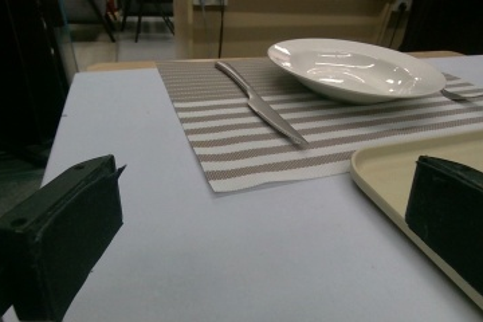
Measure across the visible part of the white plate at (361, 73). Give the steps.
Physical span ~ 19.2 cm
Edges: (270, 58), (442, 87)
Span in pixels = sqrt((442 - 270)**2 + (87 - 58)**2) = 174 px
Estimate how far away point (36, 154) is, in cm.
123.3
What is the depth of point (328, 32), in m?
1.654
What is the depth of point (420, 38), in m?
1.463
